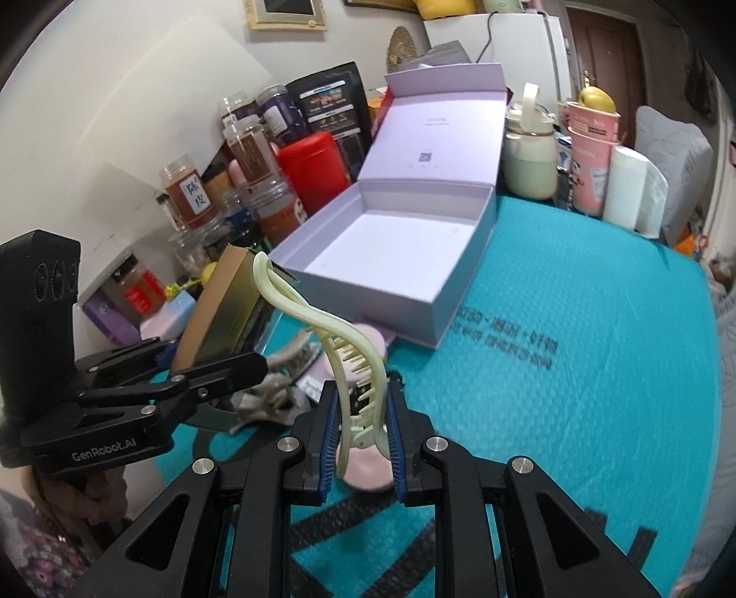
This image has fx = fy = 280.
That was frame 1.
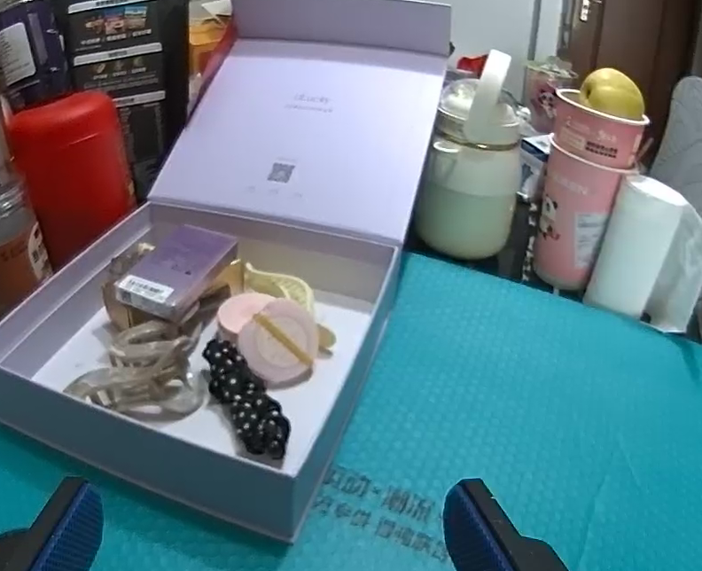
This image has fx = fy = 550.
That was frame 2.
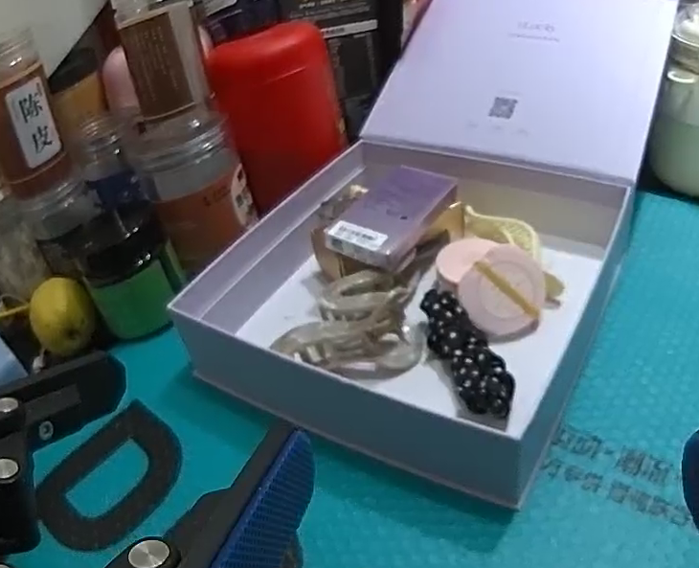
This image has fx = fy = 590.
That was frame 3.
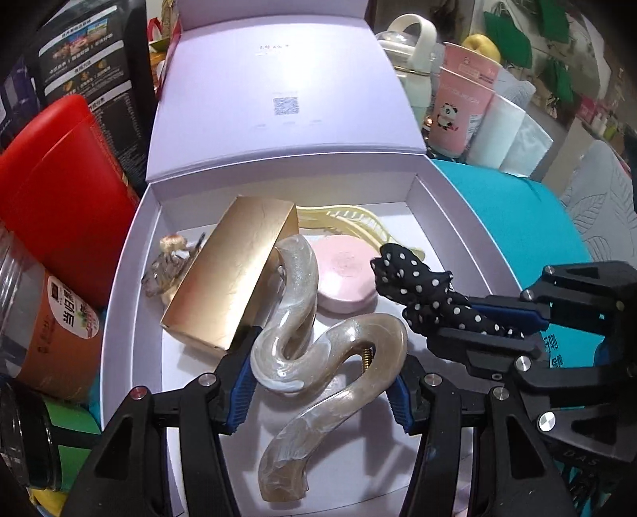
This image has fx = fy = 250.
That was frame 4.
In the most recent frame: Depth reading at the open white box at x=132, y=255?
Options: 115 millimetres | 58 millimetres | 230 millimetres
115 millimetres
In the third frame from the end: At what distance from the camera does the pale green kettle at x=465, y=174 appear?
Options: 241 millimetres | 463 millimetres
463 millimetres
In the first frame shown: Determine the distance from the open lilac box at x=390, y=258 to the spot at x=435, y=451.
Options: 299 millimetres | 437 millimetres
299 millimetres
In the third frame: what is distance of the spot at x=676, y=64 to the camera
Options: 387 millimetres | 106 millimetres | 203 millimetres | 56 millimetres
387 millimetres
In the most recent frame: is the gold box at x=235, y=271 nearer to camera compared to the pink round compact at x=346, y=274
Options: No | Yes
Yes
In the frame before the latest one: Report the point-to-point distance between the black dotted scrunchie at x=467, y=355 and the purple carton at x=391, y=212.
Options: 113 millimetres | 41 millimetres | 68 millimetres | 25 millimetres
113 millimetres
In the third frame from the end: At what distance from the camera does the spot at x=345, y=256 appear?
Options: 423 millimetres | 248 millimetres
423 millimetres
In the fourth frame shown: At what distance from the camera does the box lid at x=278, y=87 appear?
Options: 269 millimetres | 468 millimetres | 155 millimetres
155 millimetres
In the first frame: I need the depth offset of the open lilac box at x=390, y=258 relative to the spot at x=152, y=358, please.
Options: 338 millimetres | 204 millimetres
204 millimetres
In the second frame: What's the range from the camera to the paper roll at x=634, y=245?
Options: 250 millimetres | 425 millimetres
425 millimetres
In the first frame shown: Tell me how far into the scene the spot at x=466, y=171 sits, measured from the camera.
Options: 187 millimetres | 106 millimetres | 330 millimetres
330 millimetres
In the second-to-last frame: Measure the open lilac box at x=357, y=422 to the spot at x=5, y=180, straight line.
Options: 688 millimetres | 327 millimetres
327 millimetres
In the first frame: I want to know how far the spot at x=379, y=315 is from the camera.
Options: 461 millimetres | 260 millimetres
260 millimetres
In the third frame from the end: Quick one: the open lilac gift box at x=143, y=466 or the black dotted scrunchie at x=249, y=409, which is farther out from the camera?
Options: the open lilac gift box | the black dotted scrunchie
the black dotted scrunchie
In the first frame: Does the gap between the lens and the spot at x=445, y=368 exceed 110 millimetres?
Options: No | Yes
Yes
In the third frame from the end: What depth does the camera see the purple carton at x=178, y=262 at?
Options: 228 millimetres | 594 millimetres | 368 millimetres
368 millimetres
